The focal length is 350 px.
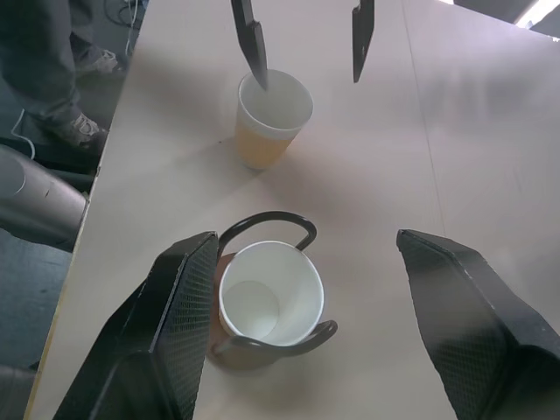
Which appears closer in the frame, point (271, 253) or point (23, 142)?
point (271, 253)

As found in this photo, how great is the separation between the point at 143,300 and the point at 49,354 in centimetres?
27.3

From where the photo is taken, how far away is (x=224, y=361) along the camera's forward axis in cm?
29.3

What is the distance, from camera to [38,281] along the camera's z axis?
3.044 ft

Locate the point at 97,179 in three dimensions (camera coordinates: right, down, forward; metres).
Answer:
(-0.171, -0.029, 0.329)

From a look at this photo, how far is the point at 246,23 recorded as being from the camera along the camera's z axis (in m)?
0.24

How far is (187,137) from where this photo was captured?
1.227 ft

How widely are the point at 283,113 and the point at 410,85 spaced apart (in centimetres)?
25.9

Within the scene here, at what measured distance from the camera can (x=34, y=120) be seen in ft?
3.20

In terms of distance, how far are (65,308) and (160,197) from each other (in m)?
0.13

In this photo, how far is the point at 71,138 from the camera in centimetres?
102.5

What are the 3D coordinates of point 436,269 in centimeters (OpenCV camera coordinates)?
(3.8, 1.4, 8.1)

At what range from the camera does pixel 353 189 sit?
15.99 inches

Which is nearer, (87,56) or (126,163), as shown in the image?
(126,163)

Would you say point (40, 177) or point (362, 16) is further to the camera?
point (40, 177)

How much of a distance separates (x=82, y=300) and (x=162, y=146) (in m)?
0.17

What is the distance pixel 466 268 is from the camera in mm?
73

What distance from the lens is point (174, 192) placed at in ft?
1.14

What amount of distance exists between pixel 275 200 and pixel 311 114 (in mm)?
100

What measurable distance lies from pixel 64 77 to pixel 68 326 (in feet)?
2.71

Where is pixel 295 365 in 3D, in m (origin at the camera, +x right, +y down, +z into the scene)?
(0.018, 0.140, 0.309)

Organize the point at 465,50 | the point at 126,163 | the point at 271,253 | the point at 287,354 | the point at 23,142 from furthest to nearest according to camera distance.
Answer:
the point at 23,142
the point at 465,50
the point at 126,163
the point at 271,253
the point at 287,354

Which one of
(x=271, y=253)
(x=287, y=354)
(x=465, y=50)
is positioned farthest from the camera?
(x=465, y=50)
